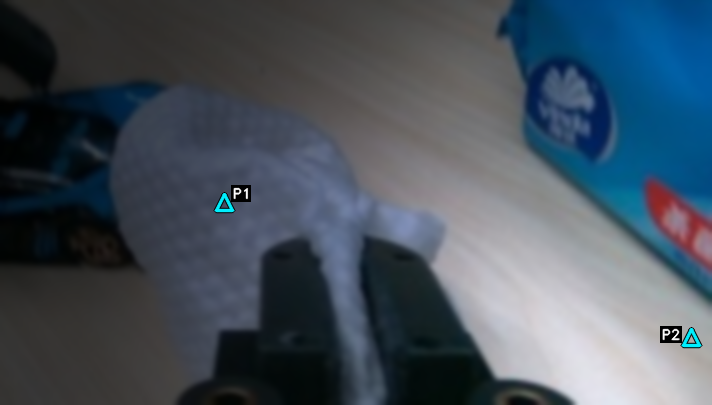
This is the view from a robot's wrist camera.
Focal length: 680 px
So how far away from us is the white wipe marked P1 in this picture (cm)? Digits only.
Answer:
12.0
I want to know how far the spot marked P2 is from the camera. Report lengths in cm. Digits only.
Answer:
17.6
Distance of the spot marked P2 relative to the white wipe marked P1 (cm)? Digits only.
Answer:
12.4
